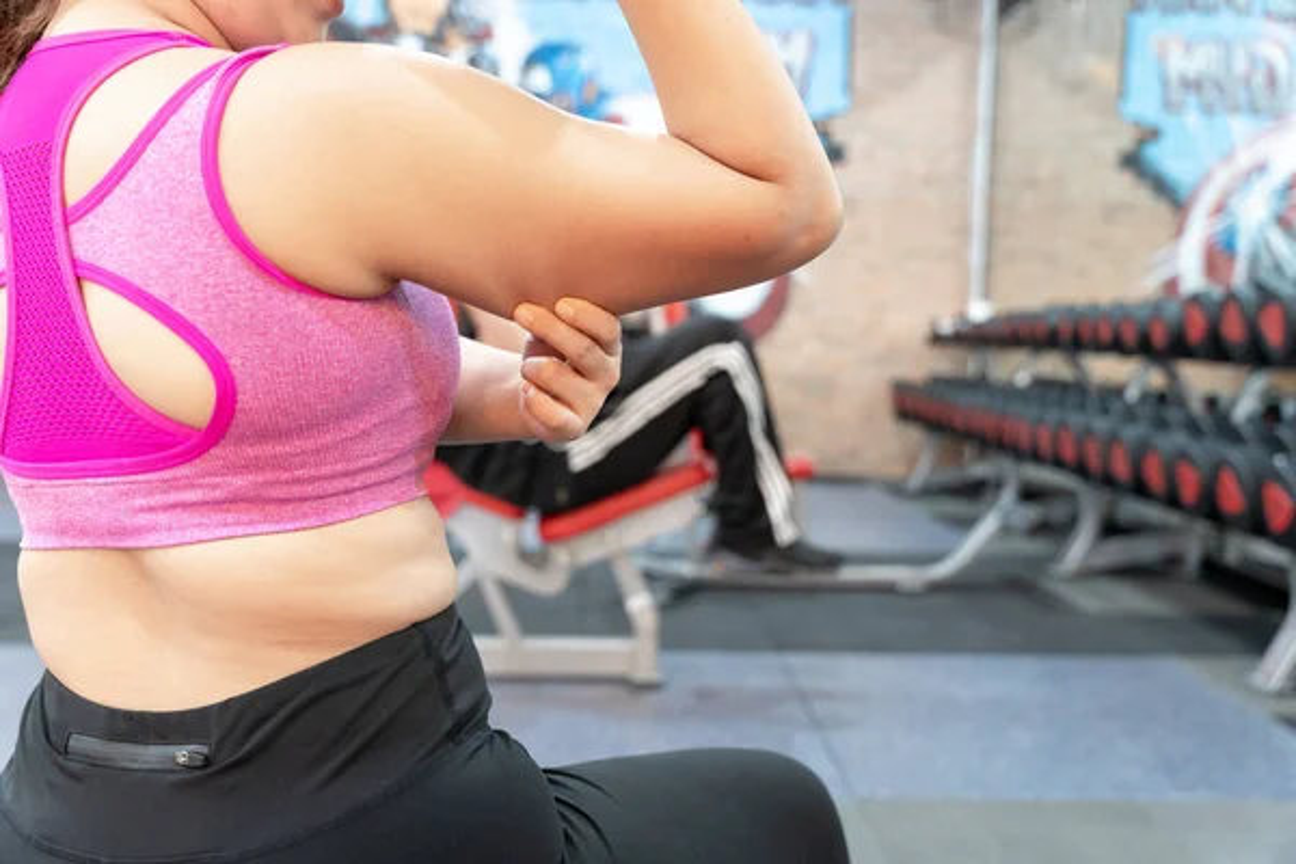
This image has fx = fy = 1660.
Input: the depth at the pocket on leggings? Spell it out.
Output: One hundred nine centimetres
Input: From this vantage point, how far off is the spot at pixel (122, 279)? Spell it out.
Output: One hundred four centimetres
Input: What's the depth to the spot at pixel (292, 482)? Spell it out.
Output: One hundred eight centimetres
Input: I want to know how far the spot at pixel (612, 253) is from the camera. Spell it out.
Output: One hundred six centimetres
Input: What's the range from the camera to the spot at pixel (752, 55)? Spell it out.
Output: One hundred six centimetres
